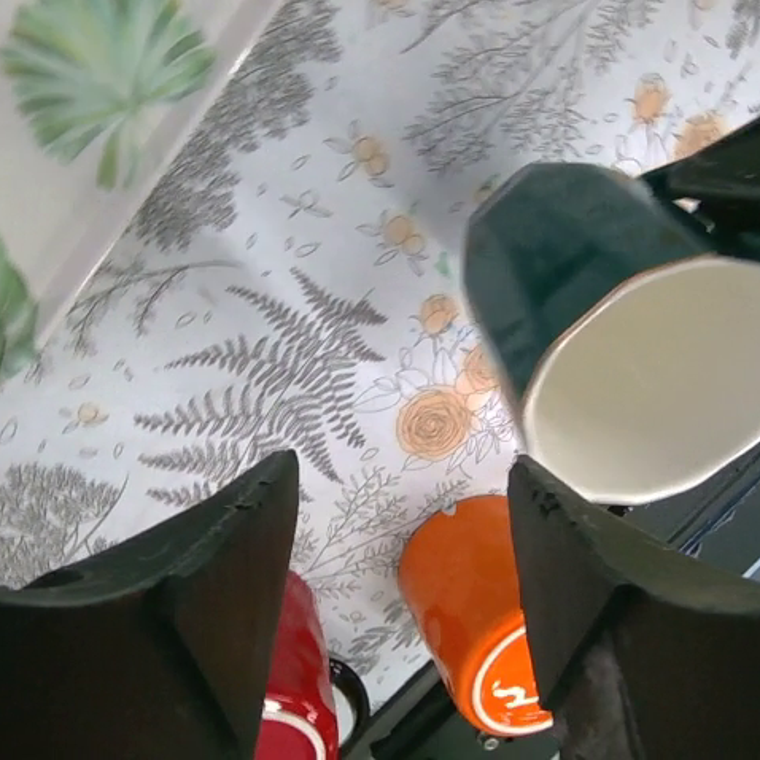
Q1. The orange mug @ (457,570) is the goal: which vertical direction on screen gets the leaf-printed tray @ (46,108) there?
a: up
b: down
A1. b

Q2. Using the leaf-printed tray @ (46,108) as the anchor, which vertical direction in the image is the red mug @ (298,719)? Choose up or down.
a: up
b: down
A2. b

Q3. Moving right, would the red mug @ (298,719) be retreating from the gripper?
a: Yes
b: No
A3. b

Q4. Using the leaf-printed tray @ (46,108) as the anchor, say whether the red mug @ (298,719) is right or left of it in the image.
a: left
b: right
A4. b

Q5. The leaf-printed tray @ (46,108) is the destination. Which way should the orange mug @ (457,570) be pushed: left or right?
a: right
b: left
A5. b

